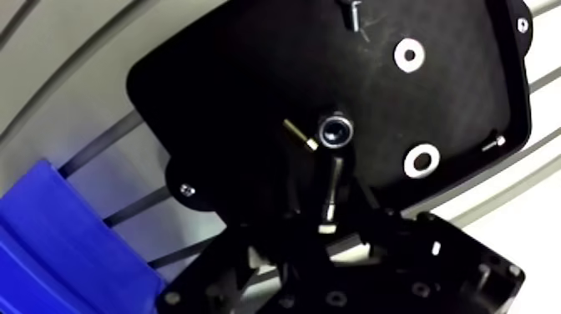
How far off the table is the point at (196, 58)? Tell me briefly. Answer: Measured up from the table, the point at (196, 58) is at 0.0 cm.
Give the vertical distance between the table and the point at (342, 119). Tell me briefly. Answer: The point at (342, 119) is 1.6 cm above the table.
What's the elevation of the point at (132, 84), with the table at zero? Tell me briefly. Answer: Relative to the table, the height of the point at (132, 84) is 1.8 cm.
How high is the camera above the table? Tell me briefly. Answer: The lens's height over the table is 16.2 cm.
